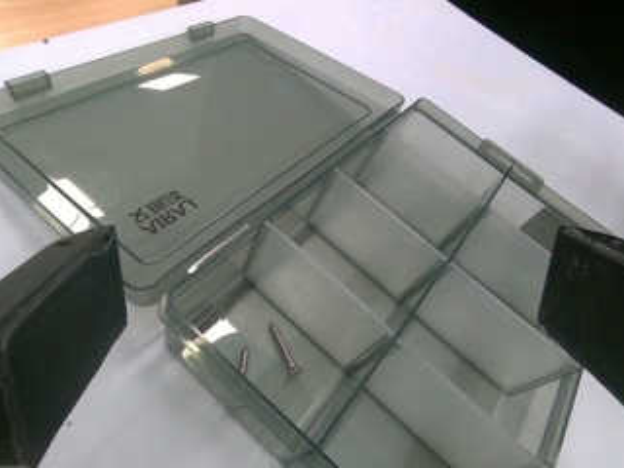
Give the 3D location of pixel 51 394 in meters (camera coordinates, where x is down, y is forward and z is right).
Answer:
(0.025, 0.064, -0.041)

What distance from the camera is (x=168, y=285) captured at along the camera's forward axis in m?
0.14

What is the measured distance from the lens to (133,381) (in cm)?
15.3

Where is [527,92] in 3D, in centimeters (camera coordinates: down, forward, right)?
(-13.2, 40.5, 20.0)

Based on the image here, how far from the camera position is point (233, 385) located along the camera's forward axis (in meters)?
0.13

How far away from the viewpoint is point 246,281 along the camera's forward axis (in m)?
0.19

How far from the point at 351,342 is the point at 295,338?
27mm

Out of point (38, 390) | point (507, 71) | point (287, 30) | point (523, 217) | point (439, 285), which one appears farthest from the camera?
point (507, 71)

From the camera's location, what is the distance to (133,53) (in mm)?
255

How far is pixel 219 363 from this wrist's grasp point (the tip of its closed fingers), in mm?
51

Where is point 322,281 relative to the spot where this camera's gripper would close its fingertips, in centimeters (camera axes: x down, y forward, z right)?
(1.6, 4.7, 0.1)

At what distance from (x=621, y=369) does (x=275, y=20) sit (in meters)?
0.33

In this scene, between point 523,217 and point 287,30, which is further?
point 287,30

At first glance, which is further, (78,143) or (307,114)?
(307,114)

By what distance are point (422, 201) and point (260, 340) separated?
0.12m

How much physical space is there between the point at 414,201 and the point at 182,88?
15.3cm

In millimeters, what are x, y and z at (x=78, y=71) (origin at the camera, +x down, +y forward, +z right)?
(-92, 231, -132)

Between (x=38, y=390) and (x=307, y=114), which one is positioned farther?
(x=307, y=114)

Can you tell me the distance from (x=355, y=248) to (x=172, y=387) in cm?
10.5

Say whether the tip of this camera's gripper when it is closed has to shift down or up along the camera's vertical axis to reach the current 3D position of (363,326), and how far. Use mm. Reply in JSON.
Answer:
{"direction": "down", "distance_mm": 32}

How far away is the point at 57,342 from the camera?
0.07m

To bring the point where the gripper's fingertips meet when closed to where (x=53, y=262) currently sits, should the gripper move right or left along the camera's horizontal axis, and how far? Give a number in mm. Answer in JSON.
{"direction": "left", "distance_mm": 47}

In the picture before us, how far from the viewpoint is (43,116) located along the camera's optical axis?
203mm

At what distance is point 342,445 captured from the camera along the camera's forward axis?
0.17 m

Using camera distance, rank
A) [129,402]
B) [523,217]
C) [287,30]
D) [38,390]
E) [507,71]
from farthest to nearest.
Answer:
[507,71], [287,30], [523,217], [129,402], [38,390]

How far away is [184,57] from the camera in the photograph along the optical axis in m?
0.27

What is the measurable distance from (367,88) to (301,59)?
56mm
